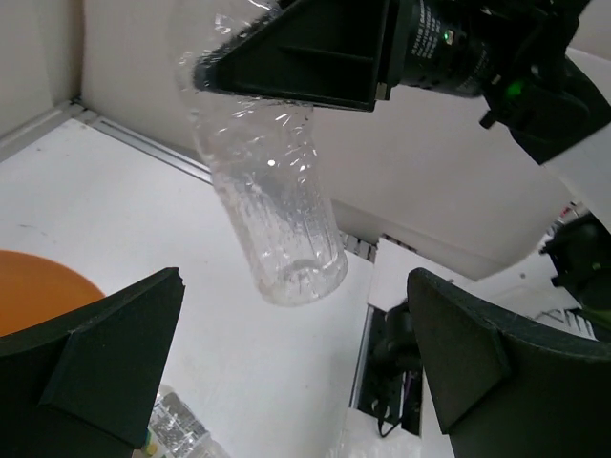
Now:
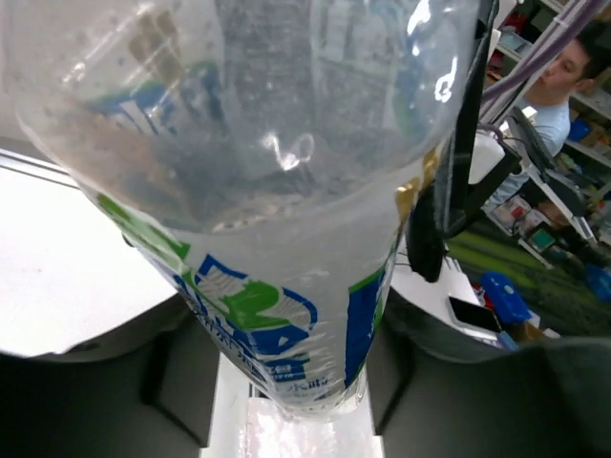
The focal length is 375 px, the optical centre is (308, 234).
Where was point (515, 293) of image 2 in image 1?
out of view
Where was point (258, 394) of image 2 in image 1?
[356, 407]
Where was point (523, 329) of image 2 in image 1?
out of view
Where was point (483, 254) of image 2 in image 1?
out of view
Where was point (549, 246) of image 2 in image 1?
out of view
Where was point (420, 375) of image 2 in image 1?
on the gripper
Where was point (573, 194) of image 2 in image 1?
out of view
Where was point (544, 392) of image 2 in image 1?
on the gripper
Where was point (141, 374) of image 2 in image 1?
on the gripper
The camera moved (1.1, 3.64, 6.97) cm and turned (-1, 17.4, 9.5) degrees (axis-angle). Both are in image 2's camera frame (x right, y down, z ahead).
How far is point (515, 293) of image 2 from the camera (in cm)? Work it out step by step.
In image 1: out of view, so can't triangulate
Depth by eye: about 248.0 cm
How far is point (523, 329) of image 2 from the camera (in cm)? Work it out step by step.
In image 1: out of view, so can't triangulate
Depth by eye: about 229.9 cm
